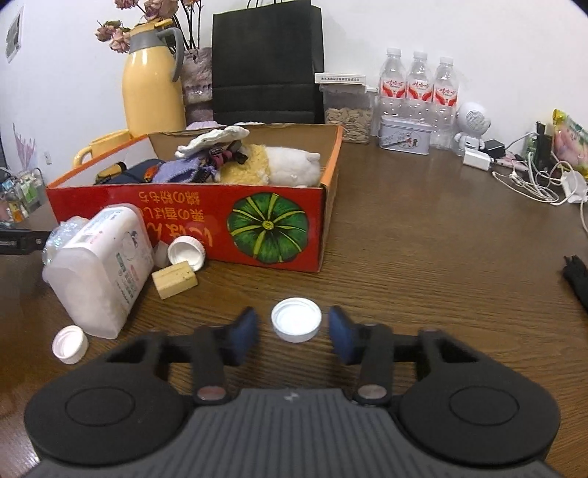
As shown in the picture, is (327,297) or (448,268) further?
(448,268)

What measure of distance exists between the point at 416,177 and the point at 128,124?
58.5 centimetres

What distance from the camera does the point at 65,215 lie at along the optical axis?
0.777 ft

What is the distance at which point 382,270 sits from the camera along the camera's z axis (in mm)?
212

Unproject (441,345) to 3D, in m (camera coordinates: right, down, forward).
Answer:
(0.049, 0.033, 0.077)

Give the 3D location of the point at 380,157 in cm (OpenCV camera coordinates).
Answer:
(15.8, -16.0, 46.3)

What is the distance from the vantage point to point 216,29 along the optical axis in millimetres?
479

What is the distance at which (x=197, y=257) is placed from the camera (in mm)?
209

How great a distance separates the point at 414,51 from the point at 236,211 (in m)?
0.59

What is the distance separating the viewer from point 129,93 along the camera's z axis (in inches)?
17.39

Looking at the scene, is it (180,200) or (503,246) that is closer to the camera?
(180,200)

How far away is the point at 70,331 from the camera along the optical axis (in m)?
0.14

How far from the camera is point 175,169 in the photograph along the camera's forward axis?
246mm

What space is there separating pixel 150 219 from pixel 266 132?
0.748ft

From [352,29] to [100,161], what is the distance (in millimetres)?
596

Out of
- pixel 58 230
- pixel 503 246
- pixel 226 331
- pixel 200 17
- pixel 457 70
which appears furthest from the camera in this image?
pixel 200 17

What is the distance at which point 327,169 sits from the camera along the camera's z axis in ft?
0.63

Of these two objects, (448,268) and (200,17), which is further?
(200,17)

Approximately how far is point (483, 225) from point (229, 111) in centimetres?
57.9

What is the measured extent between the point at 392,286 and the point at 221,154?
189mm

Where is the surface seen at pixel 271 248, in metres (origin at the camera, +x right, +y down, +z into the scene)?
(-0.016, 0.002, 0.201)

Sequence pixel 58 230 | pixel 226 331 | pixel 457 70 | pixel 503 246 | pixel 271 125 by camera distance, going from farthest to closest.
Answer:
1. pixel 457 70
2. pixel 271 125
3. pixel 503 246
4. pixel 58 230
5. pixel 226 331

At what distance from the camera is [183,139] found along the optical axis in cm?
39.9
